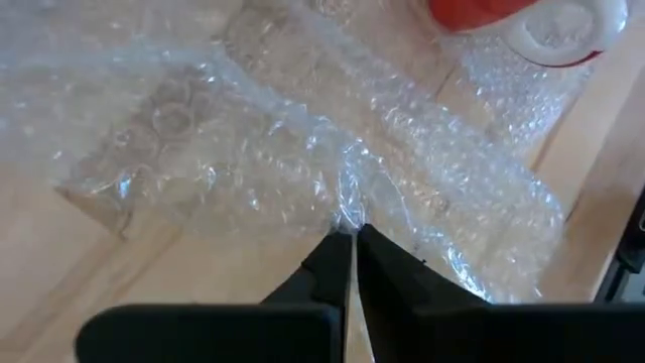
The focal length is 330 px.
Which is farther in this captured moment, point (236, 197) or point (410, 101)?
point (410, 101)

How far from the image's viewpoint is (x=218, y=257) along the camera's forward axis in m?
0.179

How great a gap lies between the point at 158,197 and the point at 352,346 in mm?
138

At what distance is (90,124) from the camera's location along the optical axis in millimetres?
174

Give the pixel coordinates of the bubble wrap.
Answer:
(348, 214)

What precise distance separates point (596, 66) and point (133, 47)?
341 millimetres

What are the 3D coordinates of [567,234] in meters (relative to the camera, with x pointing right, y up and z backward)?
(0.177, -0.036, -0.236)

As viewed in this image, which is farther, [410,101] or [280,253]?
[410,101]

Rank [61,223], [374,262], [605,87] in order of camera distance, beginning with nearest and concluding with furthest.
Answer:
[374,262]
[61,223]
[605,87]

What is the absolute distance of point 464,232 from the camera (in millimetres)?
216

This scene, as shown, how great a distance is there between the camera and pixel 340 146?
0.202 meters

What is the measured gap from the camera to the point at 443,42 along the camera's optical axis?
0.233 m

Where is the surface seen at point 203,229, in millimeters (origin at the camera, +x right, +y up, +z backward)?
(-67, -25, -180)

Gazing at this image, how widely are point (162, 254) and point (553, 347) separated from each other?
179mm

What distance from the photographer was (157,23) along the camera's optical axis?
0.189 meters

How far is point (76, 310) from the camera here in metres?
0.161

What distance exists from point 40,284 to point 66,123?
83 millimetres

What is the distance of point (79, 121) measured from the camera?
172 millimetres
